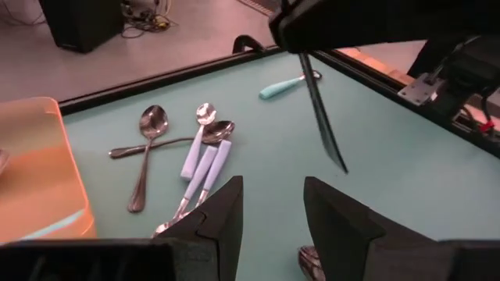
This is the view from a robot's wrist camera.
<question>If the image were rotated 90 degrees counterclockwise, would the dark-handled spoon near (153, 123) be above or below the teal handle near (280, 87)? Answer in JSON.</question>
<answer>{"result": "below"}</answer>
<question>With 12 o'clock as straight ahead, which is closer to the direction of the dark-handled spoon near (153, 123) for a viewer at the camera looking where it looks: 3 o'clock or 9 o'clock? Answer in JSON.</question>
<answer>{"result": "9 o'clock"}</answer>
